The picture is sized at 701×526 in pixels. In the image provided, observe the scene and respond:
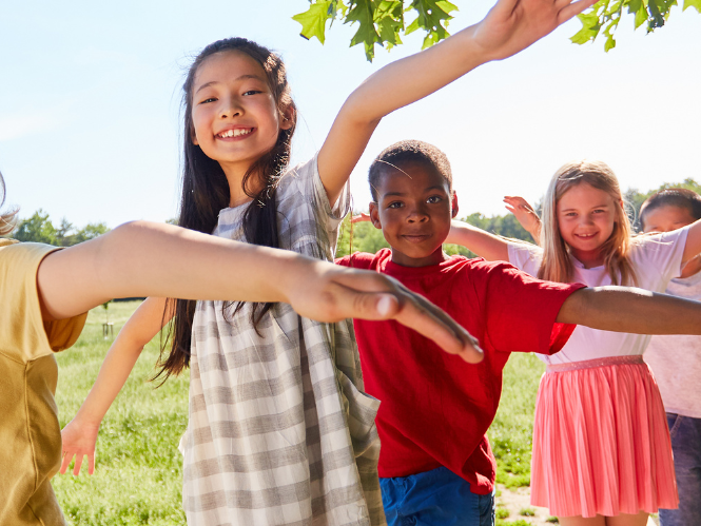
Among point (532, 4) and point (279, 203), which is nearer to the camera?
point (532, 4)

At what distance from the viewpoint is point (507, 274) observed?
7.33 ft

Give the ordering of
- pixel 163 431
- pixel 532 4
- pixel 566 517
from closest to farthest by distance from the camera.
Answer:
1. pixel 532 4
2. pixel 566 517
3. pixel 163 431

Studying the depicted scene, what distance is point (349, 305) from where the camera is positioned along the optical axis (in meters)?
0.96

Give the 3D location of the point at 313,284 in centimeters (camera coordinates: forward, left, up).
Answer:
(100, 5, -3)

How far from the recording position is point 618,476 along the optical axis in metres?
3.00

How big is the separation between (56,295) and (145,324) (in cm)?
100

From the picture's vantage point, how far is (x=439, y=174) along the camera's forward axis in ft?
8.15

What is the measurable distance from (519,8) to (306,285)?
0.93 m

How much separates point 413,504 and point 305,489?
0.77 metres

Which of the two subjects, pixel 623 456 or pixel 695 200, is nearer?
pixel 623 456

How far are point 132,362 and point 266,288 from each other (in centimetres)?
151

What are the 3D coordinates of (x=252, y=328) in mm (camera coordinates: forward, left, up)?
(1834, 248, -165)

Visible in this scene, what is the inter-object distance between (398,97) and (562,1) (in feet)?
1.30

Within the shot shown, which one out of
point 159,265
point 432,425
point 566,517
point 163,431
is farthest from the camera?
point 163,431

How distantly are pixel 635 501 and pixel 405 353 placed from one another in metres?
1.23

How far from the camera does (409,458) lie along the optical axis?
2427 millimetres

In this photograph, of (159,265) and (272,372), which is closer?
(159,265)

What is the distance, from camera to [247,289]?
1.06m

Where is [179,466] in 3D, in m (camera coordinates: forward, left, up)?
(7.66, 1.83, -2.17)

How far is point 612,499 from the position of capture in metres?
2.95

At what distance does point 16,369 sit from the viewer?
4.97 feet

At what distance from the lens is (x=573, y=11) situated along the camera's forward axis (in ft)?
5.46
